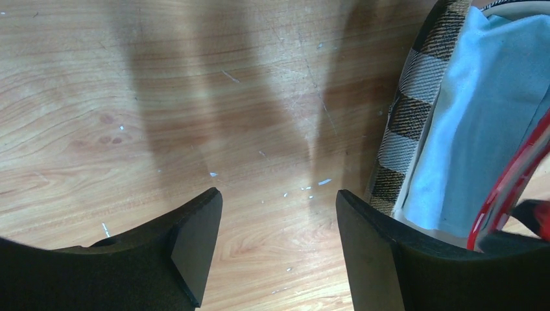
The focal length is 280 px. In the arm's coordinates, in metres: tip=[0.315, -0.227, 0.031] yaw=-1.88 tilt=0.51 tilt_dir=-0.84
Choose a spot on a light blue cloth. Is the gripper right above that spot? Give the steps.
Light blue cloth: pixel (493, 100)
Spot straight below the gripper: (269, 174)
Offset right in the picture ~ 0.118 m
Offset up in the picture ~ 0.047 m
Picture right, in the arm's axes = (cos(yaw), sin(yaw)) = (cos(-1.88), sin(-1.88)) = (-0.304, -0.953)
Picture up, in the arm's axes = (-sin(yaw), cos(yaw)) = (0.953, -0.304)
Move = offset right * picture right + offset up * picture up = 0.118 * (-0.304, -0.953) + 0.047 * (0.953, -0.304) = (0.009, -0.127) m
Goal = tip + move = (0.315, -0.227) + (0.009, -0.127) = (0.324, -0.354) m
Distance to move = sqrt(0.009**2 + (-0.127)**2) = 0.127 m
Lined up (within 0.02 m)? 0.127 >= 0.02, so no
